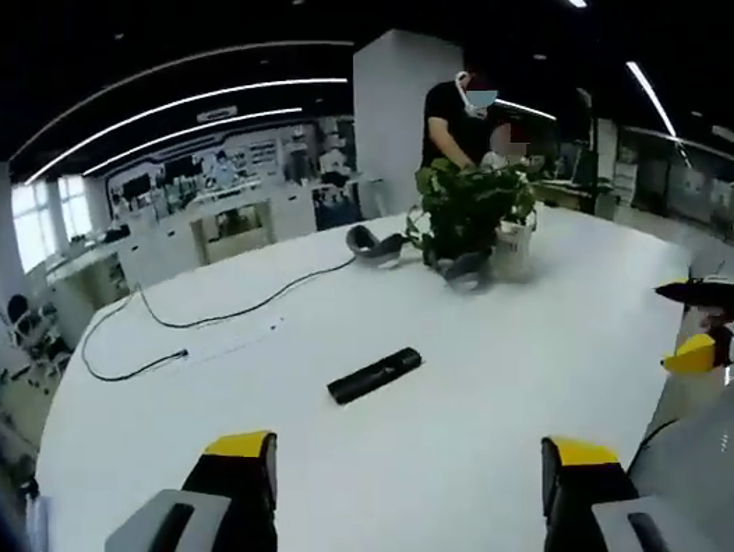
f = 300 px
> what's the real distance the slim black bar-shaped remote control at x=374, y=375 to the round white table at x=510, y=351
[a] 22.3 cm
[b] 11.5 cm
a
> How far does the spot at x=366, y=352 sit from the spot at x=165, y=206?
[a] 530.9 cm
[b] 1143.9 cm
a
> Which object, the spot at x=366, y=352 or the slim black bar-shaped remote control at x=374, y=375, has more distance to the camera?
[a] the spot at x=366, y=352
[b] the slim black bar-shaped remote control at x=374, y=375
a
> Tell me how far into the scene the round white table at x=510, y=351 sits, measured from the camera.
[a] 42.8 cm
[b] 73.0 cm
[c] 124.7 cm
a
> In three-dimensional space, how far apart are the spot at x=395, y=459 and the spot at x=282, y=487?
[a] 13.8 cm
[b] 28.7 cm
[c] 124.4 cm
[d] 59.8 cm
a
